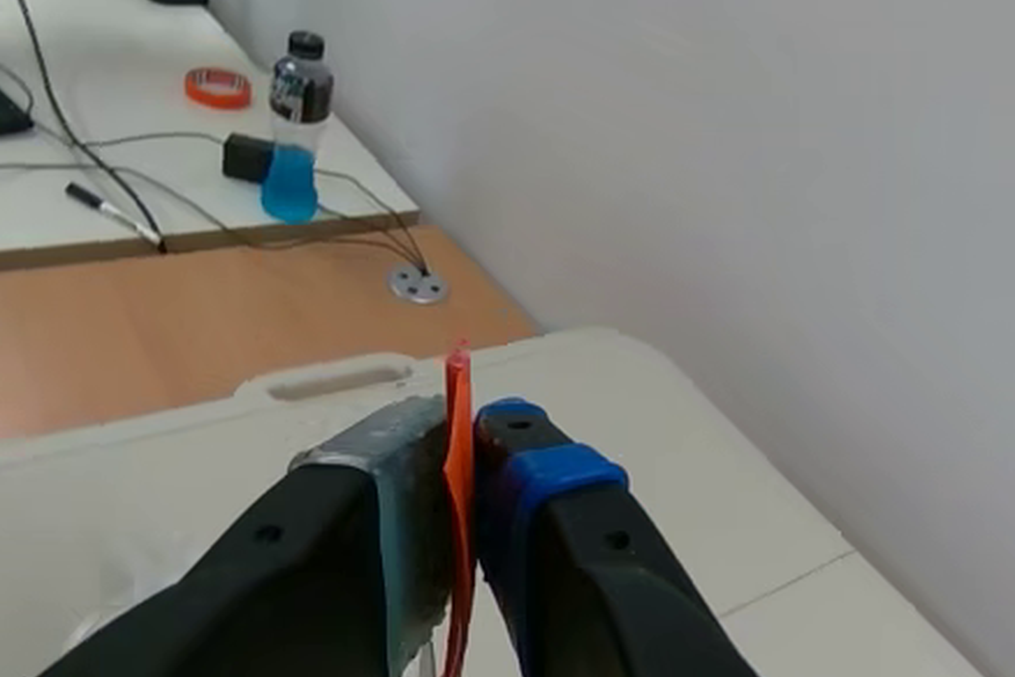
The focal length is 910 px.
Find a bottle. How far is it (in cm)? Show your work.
Location: (300, 100)
Edges: (283, 221), (309, 33)
Span in the image = √((309 − 283)² + (221 − 33)²) = 190 px
Actual span ≈ 22.7 cm
Depth = focal length × actual span / span in the image = 910 × 22.7 / 190 = 108.7 cm
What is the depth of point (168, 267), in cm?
100.3
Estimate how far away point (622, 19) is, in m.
0.887
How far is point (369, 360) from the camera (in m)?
0.662
